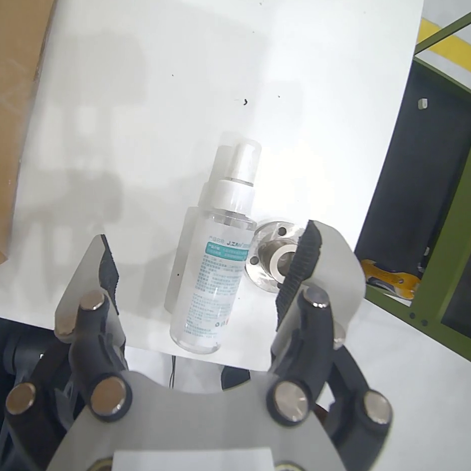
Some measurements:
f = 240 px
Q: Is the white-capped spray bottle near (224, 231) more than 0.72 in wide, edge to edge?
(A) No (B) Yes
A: (B)
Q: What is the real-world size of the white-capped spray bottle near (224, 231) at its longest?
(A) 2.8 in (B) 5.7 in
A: (B)
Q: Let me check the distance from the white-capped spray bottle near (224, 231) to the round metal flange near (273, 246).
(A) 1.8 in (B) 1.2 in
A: (A)
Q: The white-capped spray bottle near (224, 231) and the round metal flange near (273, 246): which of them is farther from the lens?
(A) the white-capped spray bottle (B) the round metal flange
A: (B)
